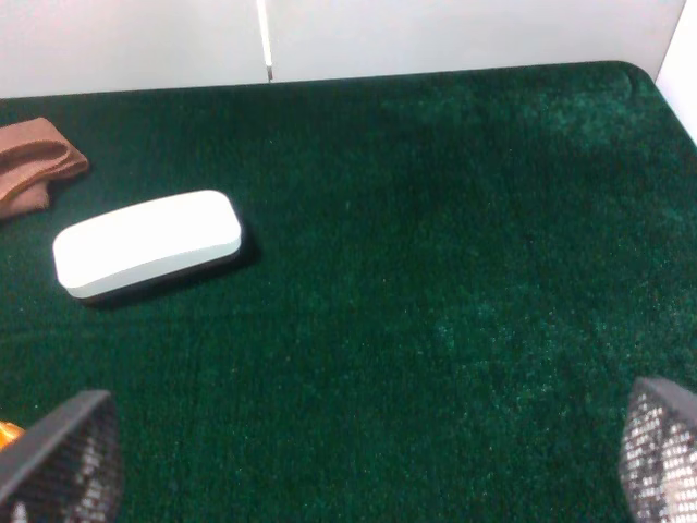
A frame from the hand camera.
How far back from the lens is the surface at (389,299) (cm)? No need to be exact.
48 centimeters
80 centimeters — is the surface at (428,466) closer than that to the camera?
Yes
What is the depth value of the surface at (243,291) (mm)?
486 millimeters
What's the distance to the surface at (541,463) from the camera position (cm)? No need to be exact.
40 centimeters
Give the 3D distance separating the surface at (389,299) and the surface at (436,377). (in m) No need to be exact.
0.07 meters
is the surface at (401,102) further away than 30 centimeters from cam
Yes
